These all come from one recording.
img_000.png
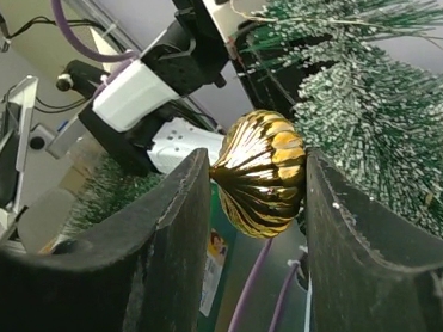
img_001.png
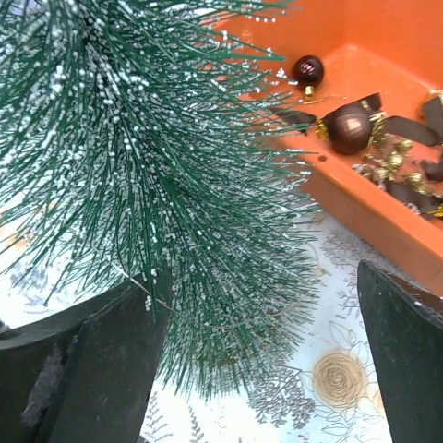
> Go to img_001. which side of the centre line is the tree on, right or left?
left
